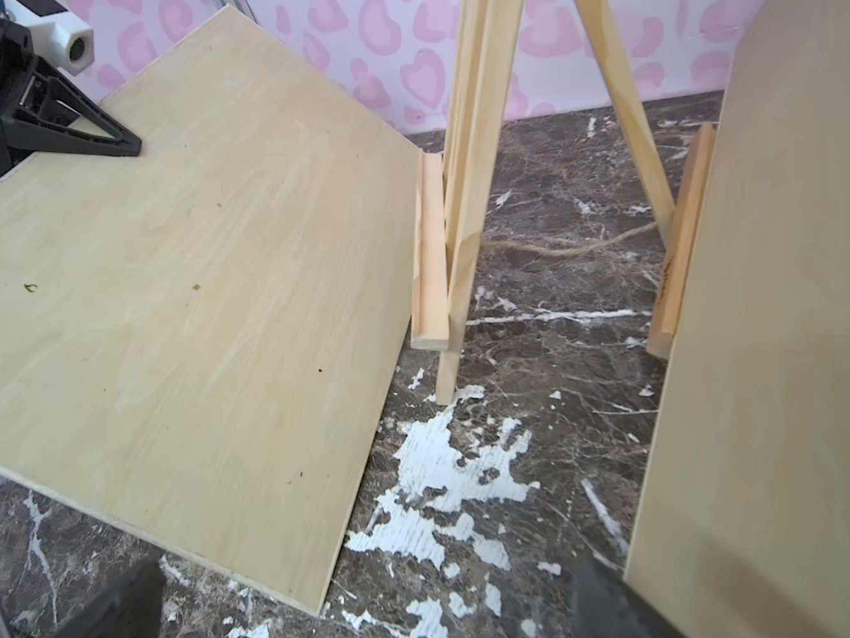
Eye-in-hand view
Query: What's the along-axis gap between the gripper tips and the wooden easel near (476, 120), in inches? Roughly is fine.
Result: Approximately 6 inches
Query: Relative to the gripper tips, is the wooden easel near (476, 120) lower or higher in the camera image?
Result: Higher
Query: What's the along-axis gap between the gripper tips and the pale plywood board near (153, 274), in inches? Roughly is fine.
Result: Approximately 8 inches
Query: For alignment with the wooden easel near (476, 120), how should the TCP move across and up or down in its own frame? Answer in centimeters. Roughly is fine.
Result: Right 5 centimeters and up 8 centimeters
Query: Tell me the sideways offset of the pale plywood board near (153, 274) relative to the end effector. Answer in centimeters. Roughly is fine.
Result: Left 14 centimeters
